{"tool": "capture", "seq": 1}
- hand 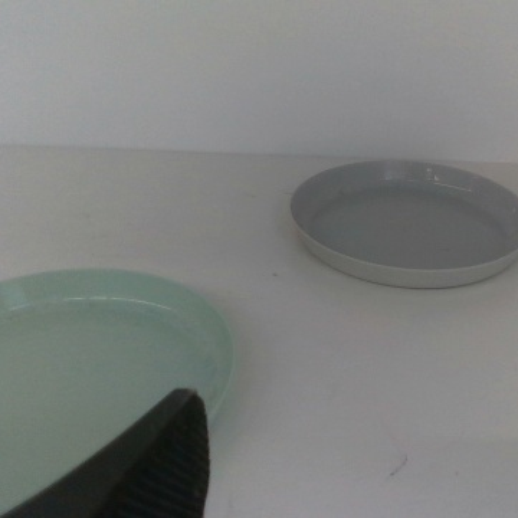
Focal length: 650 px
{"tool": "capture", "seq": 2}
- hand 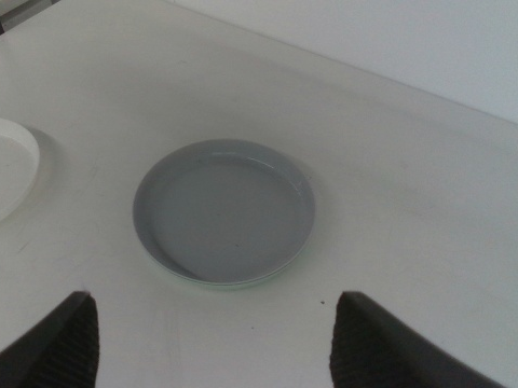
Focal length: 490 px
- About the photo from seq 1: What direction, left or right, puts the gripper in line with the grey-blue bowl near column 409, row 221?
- The lateral correction needed for the grey-blue bowl near column 409, row 221 is to the right.
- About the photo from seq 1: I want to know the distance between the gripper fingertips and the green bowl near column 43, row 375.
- Distance from the claw tips to the green bowl near column 43, row 375 is estimated at 11.1 in.
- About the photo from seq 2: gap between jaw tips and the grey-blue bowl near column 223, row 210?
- Distance from the fingertips to the grey-blue bowl near column 223, row 210: 15.5 in.
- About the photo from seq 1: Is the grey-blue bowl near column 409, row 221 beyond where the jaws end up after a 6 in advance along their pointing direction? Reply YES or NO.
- YES
